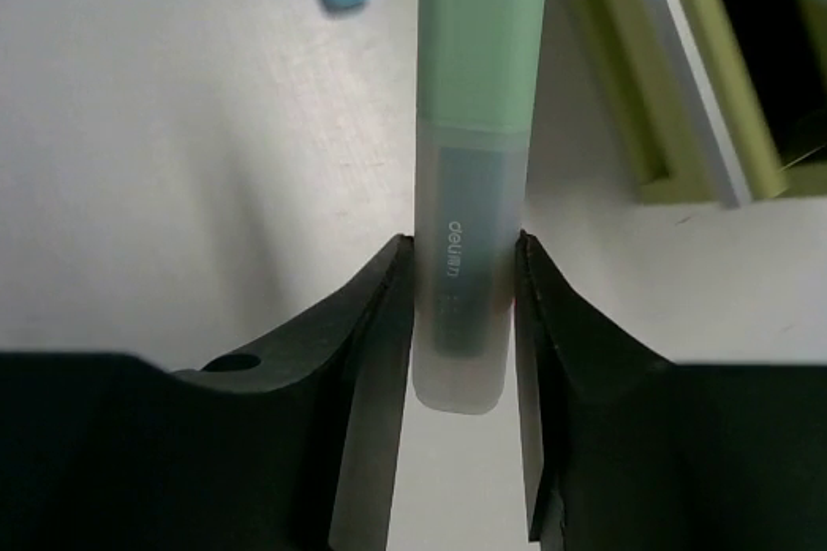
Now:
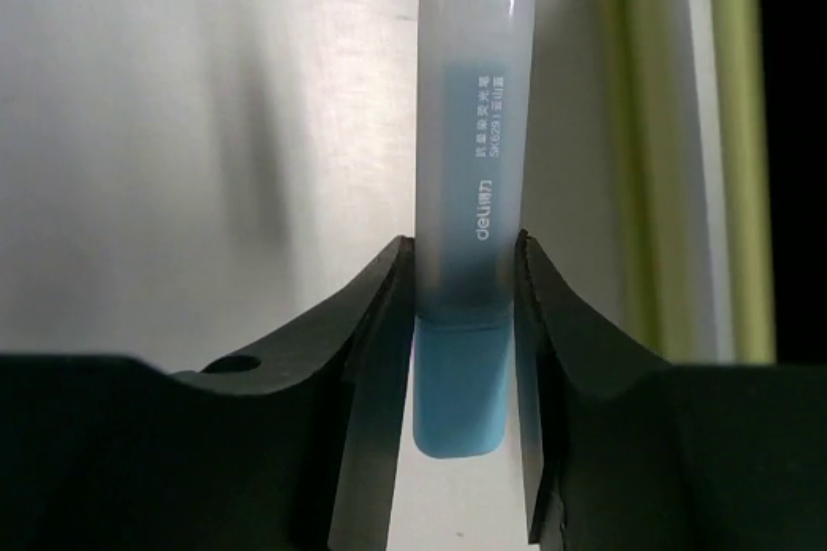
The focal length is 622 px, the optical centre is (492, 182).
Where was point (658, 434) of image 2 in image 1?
on the gripper
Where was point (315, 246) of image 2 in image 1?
[277, 34]
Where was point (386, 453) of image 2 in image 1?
on the gripper
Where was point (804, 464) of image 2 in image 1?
on the gripper
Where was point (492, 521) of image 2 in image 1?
hidden
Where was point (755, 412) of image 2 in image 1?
on the gripper
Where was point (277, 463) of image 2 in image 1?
on the gripper
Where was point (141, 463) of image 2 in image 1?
on the gripper
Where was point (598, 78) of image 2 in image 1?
out of view
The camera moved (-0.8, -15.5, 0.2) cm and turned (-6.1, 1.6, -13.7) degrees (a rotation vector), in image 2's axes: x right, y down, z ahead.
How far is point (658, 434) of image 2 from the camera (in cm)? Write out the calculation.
Match in image 1: it moves with the camera, so can't triangulate
Depth by eye ~ 3.5 cm
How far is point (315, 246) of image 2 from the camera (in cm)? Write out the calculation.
Match in image 1: (277, 34)
Lens distortion: small
Corrected for the turn = (277, 34) rotated by (6.1, -1.6, 13.7) degrees = (301, -91)
Shift in y = -91 - 246 = -337 px
Pixels from centre = -91 - 182 = -273 px
Depth = (focal length * move down - pixels from centre * move ahead) / shift = (622 * (-15.5) - (-273) * 0.2) / (-337) = (-9641 - (-54.6)) / (-337) = -9586.4 / (-337) = 28.4 cm
